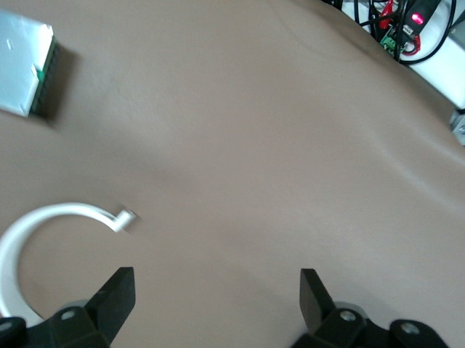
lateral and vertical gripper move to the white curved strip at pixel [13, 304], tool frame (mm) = left: 251, down: 103
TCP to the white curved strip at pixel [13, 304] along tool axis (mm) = 157
